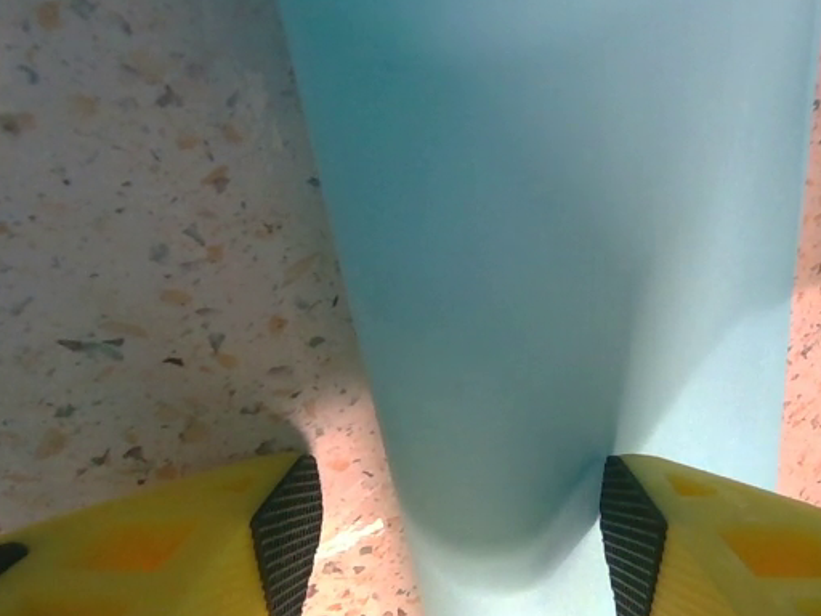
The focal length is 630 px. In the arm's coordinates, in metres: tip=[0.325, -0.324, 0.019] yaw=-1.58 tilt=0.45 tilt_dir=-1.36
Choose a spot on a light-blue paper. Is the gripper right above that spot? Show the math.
Light-blue paper: pixel (555, 66)
Where the gripper would land: (440, 452)
Offset right in the picture ≈ 0.016 m
Offset up in the picture ≈ 0.059 m
Picture right, in the arm's axes = (cos(yaw), sin(yaw)) = (cos(-1.58), sin(-1.58)) = (-0.009, -1.000)
Picture up, in the arm's axes = (-sin(yaw), cos(yaw)) = (1.000, -0.009)
Move = offset right * picture right + offset up * picture up = 0.016 * (-0.009, -1.000) + 0.059 * (1.000, -0.009) = (0.059, -0.017) m
Target = tip + move = (0.325, -0.324) + (0.059, -0.017) = (0.384, -0.341) m
Length of the move = sqrt(0.059^2 + (-0.017)^2) = 0.061 m
Lined up (within 0.02 m)? 0.061 >= 0.02, so no
